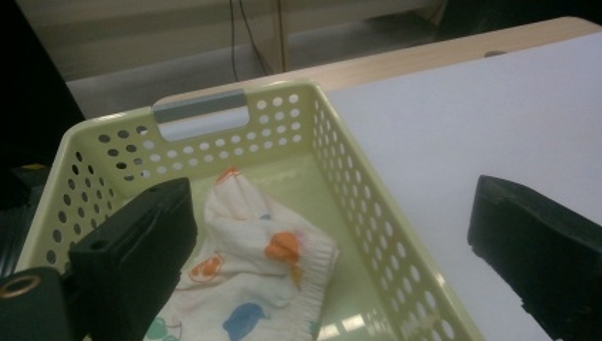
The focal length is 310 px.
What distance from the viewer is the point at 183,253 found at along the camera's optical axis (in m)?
0.084

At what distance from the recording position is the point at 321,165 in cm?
30.0

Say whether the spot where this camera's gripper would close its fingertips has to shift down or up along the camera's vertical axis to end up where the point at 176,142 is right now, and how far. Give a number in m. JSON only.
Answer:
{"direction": "up", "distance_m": 0.032}

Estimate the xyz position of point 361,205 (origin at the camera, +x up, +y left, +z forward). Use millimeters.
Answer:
(-25, -43, 222)

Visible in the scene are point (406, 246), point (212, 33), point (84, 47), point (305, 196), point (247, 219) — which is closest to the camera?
point (406, 246)

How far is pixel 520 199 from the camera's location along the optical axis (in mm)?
74

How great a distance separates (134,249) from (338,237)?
209 mm

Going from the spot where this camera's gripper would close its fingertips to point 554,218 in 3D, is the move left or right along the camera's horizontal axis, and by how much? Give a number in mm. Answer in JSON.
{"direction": "right", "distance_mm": 46}

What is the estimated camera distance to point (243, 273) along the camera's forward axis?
8.47 inches

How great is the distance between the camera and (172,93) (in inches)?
55.48

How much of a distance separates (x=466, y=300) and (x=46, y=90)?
1.216 m

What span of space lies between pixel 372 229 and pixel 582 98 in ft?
1.259

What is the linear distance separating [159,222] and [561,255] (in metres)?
0.089

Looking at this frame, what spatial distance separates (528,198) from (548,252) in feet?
0.046

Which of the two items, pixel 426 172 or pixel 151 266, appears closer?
pixel 151 266

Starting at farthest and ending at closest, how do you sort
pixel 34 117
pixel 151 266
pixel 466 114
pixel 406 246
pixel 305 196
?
pixel 34 117 → pixel 466 114 → pixel 305 196 → pixel 406 246 → pixel 151 266

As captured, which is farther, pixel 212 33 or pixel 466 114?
pixel 212 33

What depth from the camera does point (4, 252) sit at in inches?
39.51

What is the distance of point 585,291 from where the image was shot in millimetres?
60

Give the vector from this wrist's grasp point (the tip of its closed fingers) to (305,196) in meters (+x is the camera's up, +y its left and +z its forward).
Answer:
(-0.017, 0.005, 0.176)

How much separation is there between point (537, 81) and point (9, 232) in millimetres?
1514

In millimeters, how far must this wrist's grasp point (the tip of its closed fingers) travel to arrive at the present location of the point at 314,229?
117

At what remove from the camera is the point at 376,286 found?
225mm

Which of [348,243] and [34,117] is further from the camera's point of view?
[34,117]

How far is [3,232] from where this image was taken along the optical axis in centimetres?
105.7

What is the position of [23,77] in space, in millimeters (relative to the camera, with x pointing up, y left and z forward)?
(275, 821, 904)

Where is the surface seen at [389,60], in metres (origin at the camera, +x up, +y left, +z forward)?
(0.178, -0.143, 0.498)
